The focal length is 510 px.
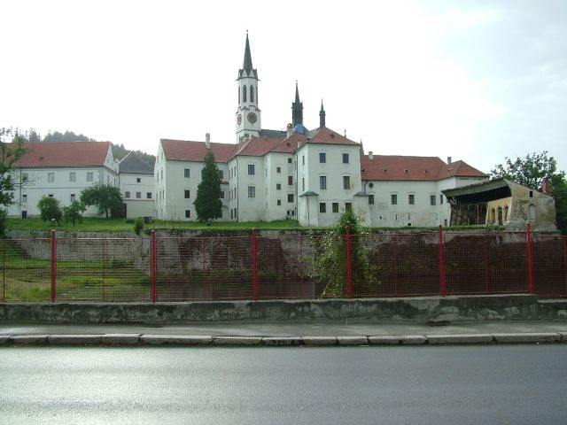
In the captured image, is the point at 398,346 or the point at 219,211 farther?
the point at 219,211

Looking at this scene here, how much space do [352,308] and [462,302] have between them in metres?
2.83

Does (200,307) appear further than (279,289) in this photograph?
No

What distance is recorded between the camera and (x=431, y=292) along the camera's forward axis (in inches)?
535

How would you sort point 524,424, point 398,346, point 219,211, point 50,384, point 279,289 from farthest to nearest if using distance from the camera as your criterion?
point 219,211, point 279,289, point 398,346, point 50,384, point 524,424

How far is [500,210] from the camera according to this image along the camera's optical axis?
6078 cm

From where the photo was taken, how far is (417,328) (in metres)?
11.9

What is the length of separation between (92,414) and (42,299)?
8.85m

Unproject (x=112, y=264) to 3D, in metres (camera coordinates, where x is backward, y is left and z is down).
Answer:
(-14.52, 4.90, 1.48)

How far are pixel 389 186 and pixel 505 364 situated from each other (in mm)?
68235

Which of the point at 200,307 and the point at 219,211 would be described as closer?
the point at 200,307

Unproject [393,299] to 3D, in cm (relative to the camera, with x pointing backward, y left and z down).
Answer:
(-1277, -277, 219)

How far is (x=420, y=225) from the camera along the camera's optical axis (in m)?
76.1

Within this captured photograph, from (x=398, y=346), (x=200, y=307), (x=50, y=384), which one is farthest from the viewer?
(x=200, y=307)

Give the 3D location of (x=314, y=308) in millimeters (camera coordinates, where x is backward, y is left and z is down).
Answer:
(-12703, -764, 2403)

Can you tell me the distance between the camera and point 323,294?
50.1 ft

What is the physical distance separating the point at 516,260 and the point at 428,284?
2569mm

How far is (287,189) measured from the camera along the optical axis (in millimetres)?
75250

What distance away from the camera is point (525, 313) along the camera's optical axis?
13.0 meters

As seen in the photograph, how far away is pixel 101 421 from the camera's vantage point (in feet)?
18.8

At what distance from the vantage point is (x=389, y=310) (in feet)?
41.6

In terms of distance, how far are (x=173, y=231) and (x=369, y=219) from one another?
31.4m

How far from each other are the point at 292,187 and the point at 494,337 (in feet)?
214
